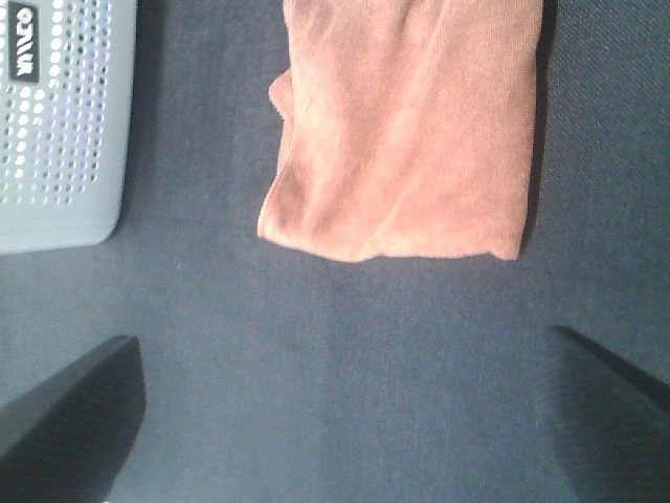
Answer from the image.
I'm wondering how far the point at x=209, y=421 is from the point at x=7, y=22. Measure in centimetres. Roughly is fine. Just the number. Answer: 34
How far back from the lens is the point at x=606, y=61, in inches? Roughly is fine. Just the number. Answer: 11
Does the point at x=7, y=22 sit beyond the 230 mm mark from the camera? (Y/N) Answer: Y
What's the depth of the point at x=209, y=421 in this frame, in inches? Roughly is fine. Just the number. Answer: 18
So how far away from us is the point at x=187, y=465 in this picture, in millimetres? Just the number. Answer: 462
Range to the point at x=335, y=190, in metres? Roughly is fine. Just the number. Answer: 0.33
